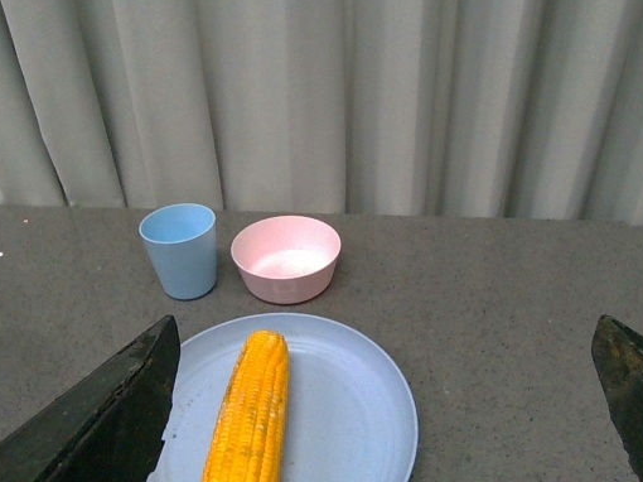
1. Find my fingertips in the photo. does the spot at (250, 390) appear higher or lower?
lower
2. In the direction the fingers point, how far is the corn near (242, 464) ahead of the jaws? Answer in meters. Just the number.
0.120
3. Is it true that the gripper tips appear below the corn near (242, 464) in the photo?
no
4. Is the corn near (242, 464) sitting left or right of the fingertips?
left
